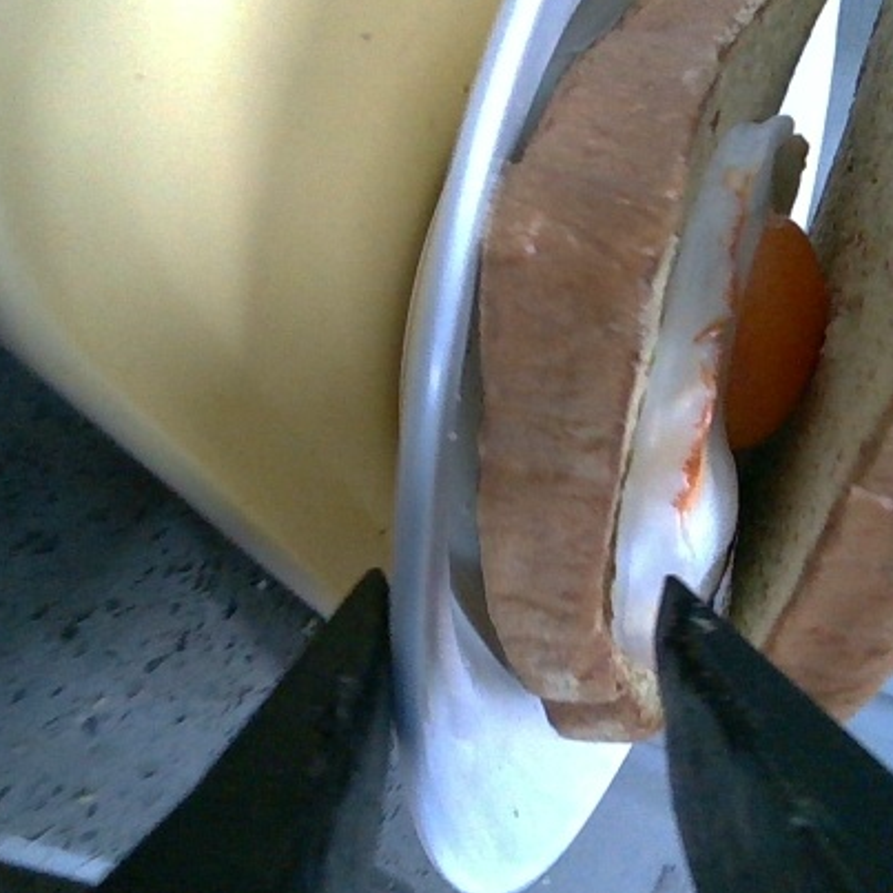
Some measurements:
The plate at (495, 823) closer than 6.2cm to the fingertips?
yes

